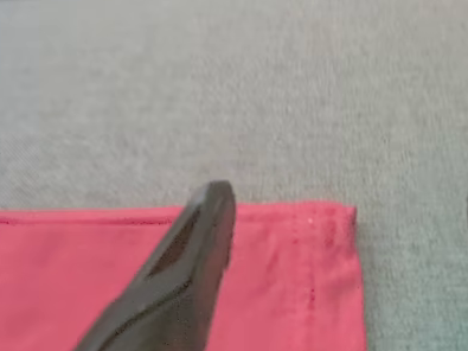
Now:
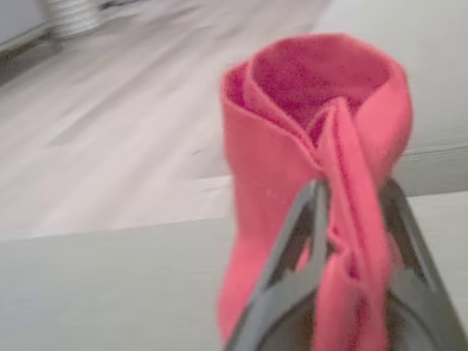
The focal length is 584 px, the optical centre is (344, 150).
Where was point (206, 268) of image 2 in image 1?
out of view
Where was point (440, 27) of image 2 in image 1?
out of view
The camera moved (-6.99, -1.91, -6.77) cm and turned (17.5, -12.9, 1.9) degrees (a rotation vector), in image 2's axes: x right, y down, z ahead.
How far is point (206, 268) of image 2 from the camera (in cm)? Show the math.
Match in image 1: out of view, so can't triangulate
Depth by eye ≈ 34.5 cm
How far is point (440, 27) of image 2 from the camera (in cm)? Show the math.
Match in image 1: out of view, so can't triangulate
Depth by eye ≈ 69.1 cm
